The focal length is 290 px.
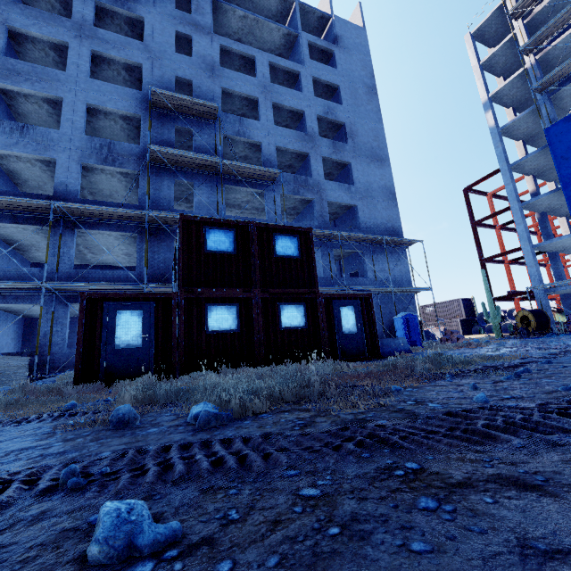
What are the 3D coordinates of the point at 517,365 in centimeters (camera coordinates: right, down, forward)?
(438, 150, 538)

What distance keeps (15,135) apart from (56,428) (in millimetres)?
19081

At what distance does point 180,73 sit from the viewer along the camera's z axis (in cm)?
1980

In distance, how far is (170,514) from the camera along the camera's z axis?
1.25 metres

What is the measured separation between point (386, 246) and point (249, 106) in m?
16.1

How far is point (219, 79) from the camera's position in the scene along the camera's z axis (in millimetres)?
20953

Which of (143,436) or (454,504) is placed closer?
(454,504)

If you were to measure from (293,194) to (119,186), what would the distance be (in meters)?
11.9

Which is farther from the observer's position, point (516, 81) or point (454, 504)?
point (516, 81)

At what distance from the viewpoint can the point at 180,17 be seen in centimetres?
2091

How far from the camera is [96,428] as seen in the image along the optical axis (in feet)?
10.0

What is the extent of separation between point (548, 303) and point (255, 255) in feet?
89.2

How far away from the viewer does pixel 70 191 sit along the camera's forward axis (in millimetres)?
15422

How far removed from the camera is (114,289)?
14.6 metres

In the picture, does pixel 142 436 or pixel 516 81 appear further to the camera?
pixel 516 81

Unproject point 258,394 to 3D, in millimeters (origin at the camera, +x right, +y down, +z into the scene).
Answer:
(-348, 1396, 3646)

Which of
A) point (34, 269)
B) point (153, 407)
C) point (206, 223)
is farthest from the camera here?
point (34, 269)

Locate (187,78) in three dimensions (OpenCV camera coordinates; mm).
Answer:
(-6828, -14497, 19953)

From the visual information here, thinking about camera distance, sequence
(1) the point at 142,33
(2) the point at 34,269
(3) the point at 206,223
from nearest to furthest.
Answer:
(3) the point at 206,223 → (2) the point at 34,269 → (1) the point at 142,33

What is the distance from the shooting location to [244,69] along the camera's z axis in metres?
24.4

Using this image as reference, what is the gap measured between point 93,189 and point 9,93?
610 centimetres

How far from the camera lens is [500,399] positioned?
2.88 metres

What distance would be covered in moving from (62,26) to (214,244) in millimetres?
19745
